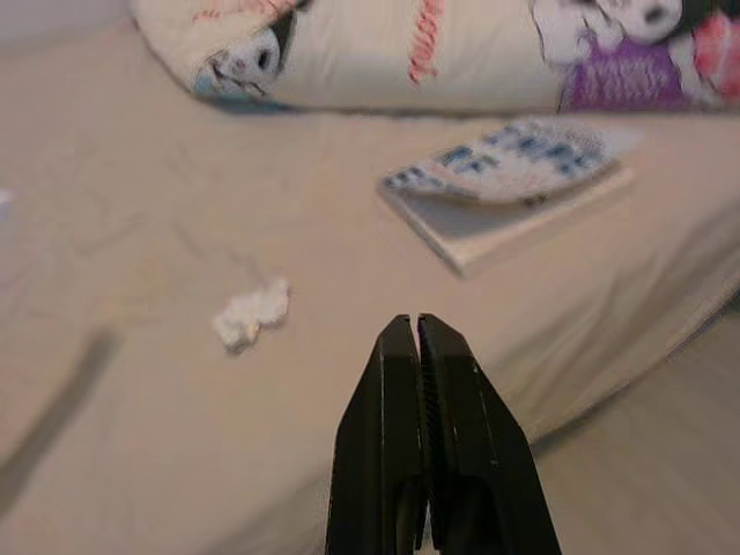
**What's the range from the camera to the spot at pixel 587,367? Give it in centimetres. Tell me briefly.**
Estimated at 40.5 cm.

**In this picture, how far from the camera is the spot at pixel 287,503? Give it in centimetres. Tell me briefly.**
Close to 29.0 cm.

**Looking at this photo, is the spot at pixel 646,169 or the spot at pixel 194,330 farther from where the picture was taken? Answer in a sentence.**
I think the spot at pixel 646,169.

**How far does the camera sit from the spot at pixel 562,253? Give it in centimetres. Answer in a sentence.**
I'd say 38.7 cm.

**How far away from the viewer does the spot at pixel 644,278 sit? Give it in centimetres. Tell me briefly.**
Around 38.8 cm.

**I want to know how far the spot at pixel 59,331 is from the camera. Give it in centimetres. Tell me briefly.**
38.9 cm.

